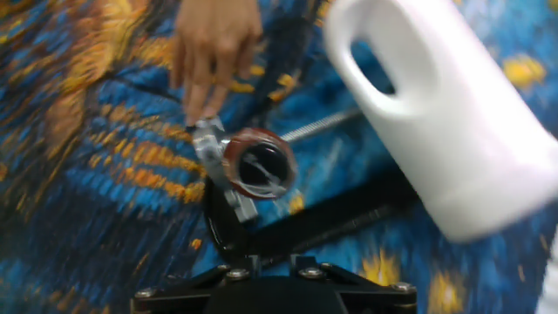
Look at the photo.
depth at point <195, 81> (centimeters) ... 45.8
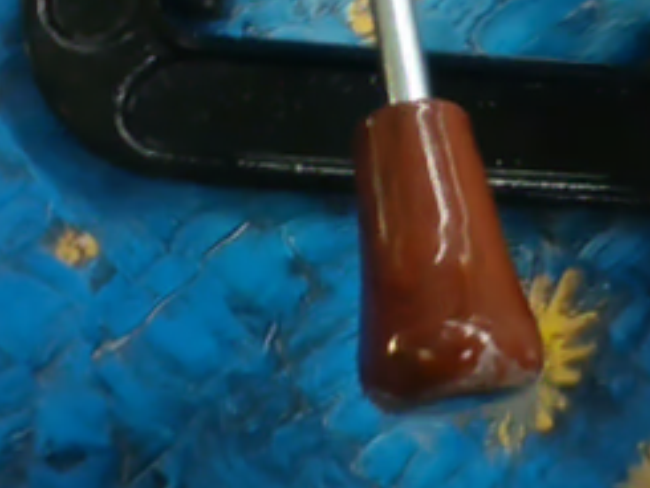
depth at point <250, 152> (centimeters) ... 36.1
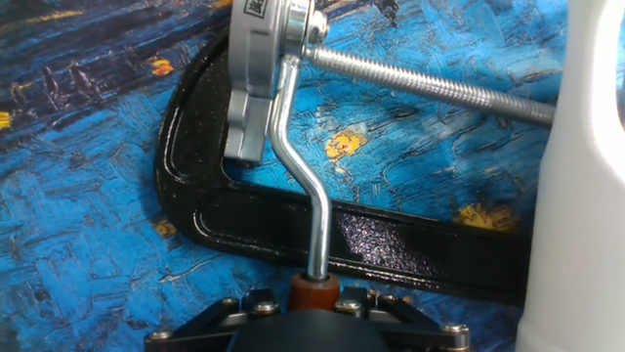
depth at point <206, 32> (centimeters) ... 27.9
